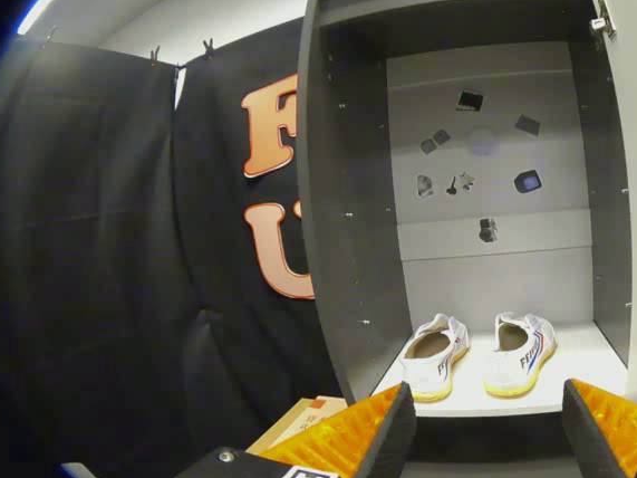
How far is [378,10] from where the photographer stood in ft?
1.207

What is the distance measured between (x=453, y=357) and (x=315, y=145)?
35.9 centimetres

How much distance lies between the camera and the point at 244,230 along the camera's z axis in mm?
948

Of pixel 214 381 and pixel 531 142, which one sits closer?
pixel 531 142

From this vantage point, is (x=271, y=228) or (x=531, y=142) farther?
(x=271, y=228)

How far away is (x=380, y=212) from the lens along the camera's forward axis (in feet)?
1.857

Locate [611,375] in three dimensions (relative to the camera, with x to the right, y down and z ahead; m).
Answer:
(0.321, 0.196, 0.297)

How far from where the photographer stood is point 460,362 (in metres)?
0.463

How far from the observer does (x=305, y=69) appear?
386 mm

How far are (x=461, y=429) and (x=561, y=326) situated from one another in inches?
11.26

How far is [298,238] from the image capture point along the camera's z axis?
0.854 meters

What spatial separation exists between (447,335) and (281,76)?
822 mm

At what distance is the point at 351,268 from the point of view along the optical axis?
1.507 ft

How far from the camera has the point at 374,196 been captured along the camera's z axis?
1.795 ft

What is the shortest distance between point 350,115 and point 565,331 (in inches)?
19.82

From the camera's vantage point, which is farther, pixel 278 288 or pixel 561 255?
pixel 278 288

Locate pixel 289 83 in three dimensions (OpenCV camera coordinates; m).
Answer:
(-0.111, -0.441, 0.869)

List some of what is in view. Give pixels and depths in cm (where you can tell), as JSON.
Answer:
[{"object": "cardboard box", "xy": [302, 420], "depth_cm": 73.0}, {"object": "tall dark grey shoe cabinet", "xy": [344, 188], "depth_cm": 46.2}, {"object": "metal hinge", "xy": [602, 20]}]
